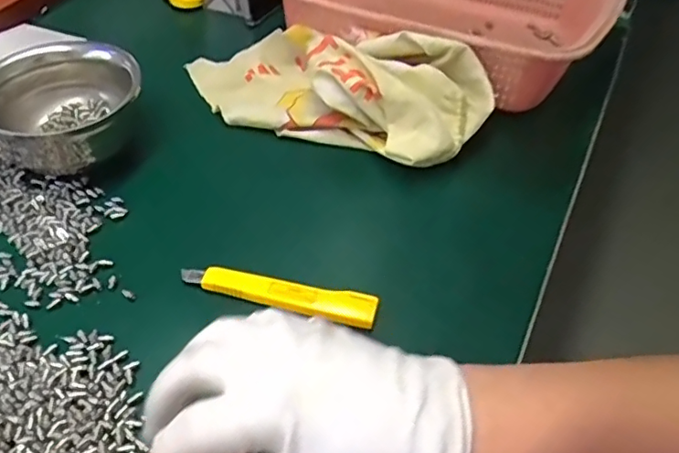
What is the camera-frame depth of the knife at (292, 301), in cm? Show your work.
Edge pixels: (181, 270), (376, 315)
Physical size parallel to the image plane ≈ 12.9 cm
Size in pixels = √((376 - 181)² + (315 - 270)²) = 200 px
Focal length ≈ 570 px
Depth = focal length × physical size / size in pixels = 570 × 12.9 / 200 = 36.8 cm
